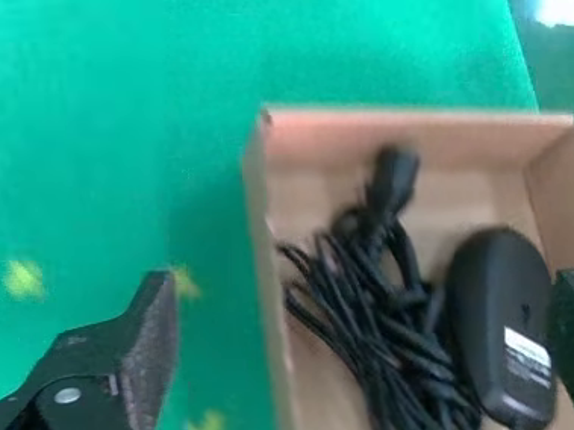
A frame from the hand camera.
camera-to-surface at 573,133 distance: 35.9 centimetres
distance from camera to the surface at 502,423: 30.5 centimetres
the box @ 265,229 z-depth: 30.6 centimetres
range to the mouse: 32.0 centimetres
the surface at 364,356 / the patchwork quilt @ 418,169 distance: patchwork quilt not found
